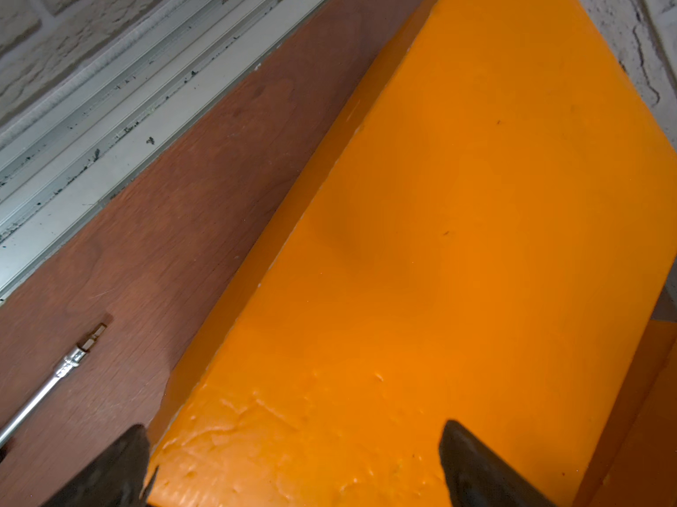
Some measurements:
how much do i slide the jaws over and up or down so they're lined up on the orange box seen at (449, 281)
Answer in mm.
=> 79 millimeters to the right, 11 millimeters up
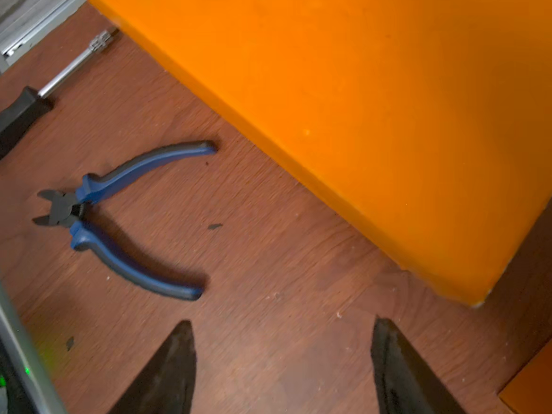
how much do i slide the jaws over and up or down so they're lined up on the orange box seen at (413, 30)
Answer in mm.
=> 51 millimeters to the right, 74 millimeters up
